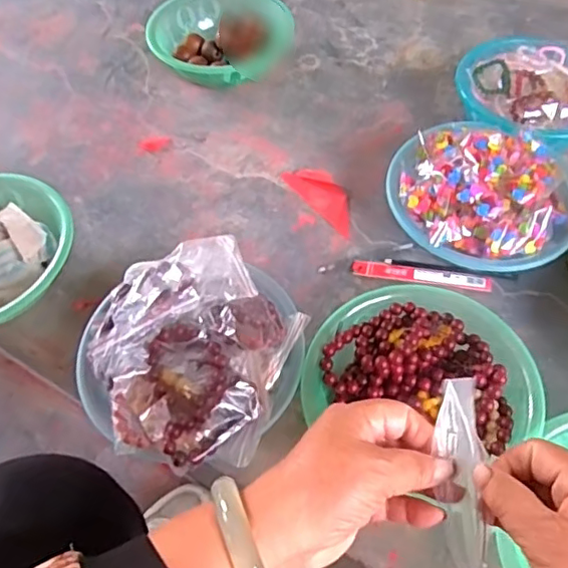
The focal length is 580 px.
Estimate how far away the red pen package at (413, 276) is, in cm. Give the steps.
Edge pixels: (351, 267), (492, 284)
Physical size ≈ 18.2 cm
Size in pixels = √((492 − 351)² + (284 − 267)²) = 142 px
Distance from the camera = focal length × physical size ÷ size in pixels = 580 × 18.2 ÷ 142 = 74.3 cm
